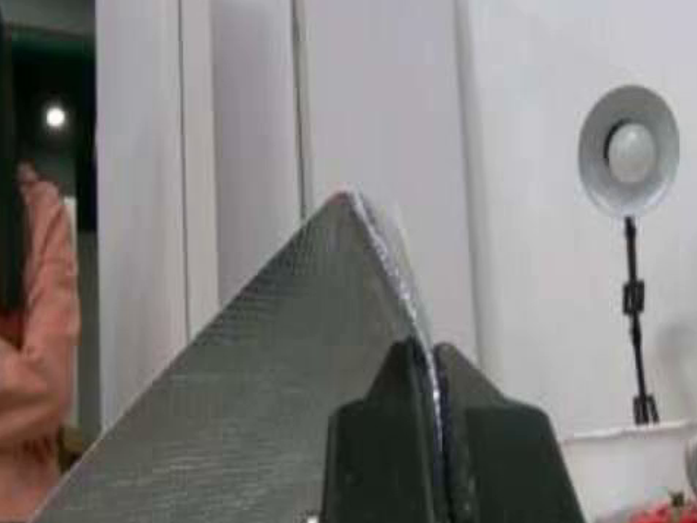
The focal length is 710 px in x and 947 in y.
[request] At what distance from the camera does the spot at pixel 426,236 appear? [feet]
[reply] The camera is 5.5 feet from the spot at pixel 426,236.
[request] Is the spot at pixel 529,204 less than 10 feet out from the lens?
[reply] yes
[request] Along the viewing direction, how far away is the spot at pixel 538,177? [feet]
[reply] I'd estimate 5.0 feet.
[request] For the spot at pixel 10,283 and the spot at pixel 116,323, which is farther from the camera?
[reply] The spot at pixel 116,323 lies farther out.
[request] Does the camera see the spot at pixel 397,503 from a shorter distance than the spot at pixel 194,164?
[reply] yes
[request] What's the straight distance from the spot at pixel 10,283 over to the spot at pixel 529,204? [feet]
[reply] It's about 3.3 feet.
[request] Kindly provide the distance between the spot at pixel 426,236 and the spot at pixel 397,503. [feet]
[reply] About 5.2 feet, straight-line.
